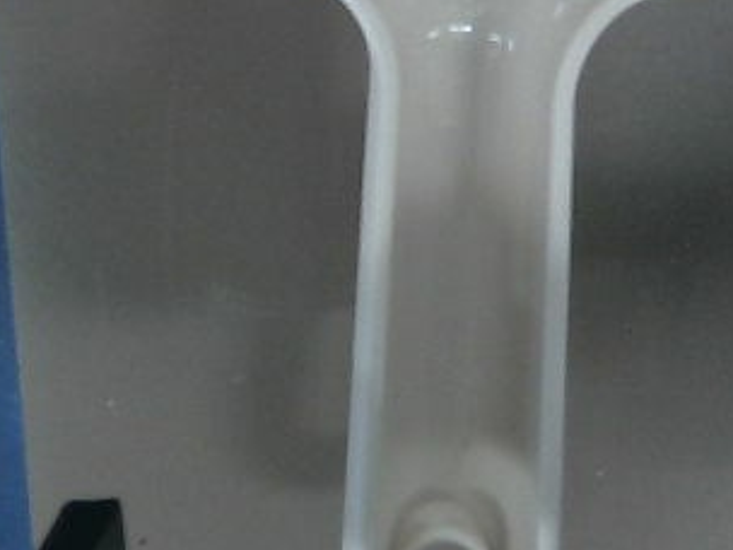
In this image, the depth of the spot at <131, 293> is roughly 10 in.
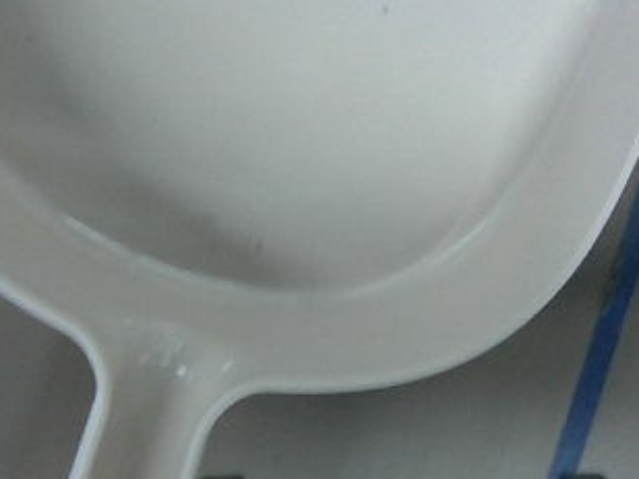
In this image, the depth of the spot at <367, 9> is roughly 12 in.
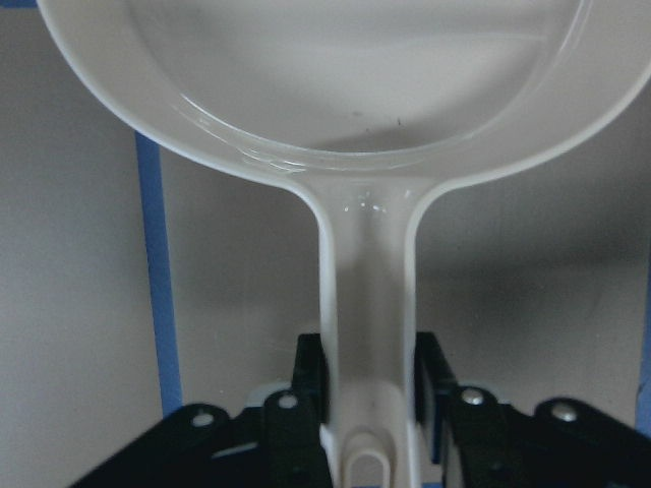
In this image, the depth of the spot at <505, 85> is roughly 8 in.
